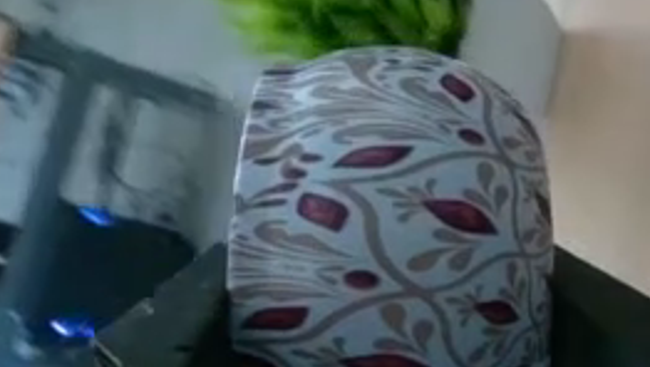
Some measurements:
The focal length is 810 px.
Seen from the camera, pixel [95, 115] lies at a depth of 3.077 meters.
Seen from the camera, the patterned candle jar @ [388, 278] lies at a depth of 0.087 meters.
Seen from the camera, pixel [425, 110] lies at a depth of 0.096 meters.
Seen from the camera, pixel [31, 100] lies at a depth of 3.021 meters.
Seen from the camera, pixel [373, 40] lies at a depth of 0.331 meters.
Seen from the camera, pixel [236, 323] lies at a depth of 0.088 meters.
